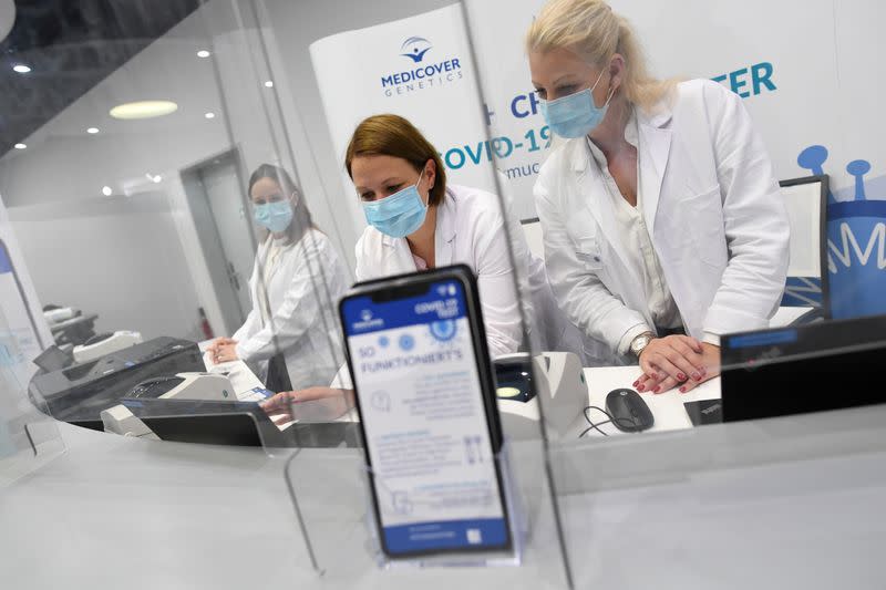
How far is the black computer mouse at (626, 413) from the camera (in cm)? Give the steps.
Edge pixels: (606, 410), (650, 410)
Real span ≈ 7.5 cm
Span in the image = 650 - 606 = 44 px
Focal length ≈ 560 px
Distance from the camera = focal length · real span / span in the image = 560 · 7.5 / 44 = 95.5 cm
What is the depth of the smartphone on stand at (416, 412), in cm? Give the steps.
Edge pixels: (405, 274), (454, 553)
Real span ≈ 24.5 cm
Span in the image = √((454 - 405)² + (553 - 274)²) = 283 px
Distance from the camera = focal length · real span / span in the image = 560 · 24.5 / 283 = 48.5 cm
